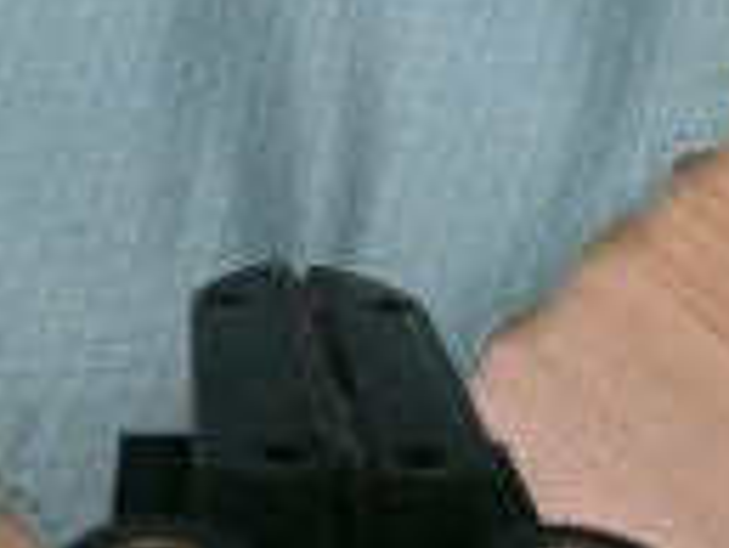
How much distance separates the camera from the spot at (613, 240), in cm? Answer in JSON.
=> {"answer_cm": 13.2}
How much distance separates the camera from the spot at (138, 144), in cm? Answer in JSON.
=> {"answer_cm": 12.7}
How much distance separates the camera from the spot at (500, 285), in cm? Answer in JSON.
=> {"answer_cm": 12.7}
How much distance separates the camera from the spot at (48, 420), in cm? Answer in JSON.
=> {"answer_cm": 10.9}
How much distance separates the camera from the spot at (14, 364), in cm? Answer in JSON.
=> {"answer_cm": 11.2}
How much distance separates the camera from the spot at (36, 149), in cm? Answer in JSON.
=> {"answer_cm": 12.4}
